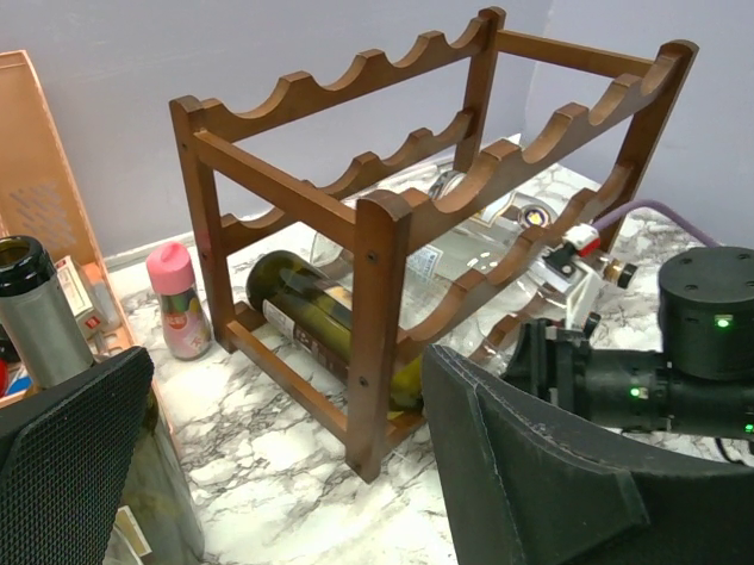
> Which way would a fan aimed from the wine bottle at [303, 303] at the small pink-capped bottle at [169, 262] push the air, right or left as seen by the camera?
left
> Consider two claims. First: the wine bottle at [303, 303] is farther from the lens than the black cap at [12, 262]. Second: the black cap at [12, 262] is farther from the lens than the wine bottle at [303, 303]. Which one is correct, the first claim or the second claim?
the first claim
> Would the small pink-capped bottle at [169, 262] appear on the left or right if this photo were shown mirrored?
right
